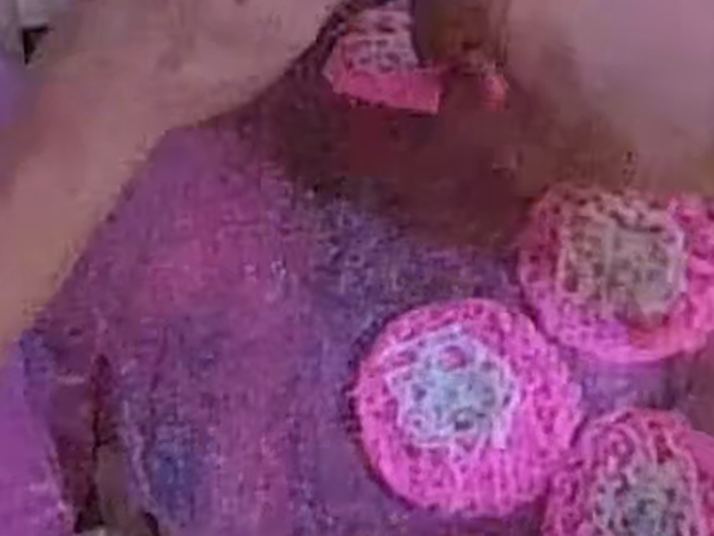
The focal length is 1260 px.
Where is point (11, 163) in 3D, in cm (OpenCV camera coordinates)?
(-10.5, -3.2, 39.4)

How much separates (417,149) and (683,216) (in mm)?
105

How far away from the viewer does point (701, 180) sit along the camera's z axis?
380 millimetres

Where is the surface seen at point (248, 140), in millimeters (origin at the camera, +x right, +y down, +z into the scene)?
(-41, -48, 482)

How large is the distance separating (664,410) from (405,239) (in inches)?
4.63

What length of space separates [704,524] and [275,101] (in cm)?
22.6

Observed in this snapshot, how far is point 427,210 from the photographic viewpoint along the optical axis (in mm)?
478

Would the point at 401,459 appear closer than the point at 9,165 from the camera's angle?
No

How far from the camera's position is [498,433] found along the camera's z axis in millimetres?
467

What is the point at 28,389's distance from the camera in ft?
1.647

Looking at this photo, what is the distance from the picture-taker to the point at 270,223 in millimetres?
483

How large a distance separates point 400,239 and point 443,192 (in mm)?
24

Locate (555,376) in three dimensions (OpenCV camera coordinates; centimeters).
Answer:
(7.5, 4.1, 47.0)

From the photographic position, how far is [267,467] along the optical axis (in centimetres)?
47.4

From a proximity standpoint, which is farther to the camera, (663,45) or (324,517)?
(324,517)

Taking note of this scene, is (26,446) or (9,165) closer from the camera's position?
(9,165)

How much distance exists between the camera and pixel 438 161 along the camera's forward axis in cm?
47.6

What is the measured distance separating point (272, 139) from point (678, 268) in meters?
0.162

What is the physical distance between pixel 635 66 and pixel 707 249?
0.396 ft

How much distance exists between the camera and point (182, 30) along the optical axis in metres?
0.393

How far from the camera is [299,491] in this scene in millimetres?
473
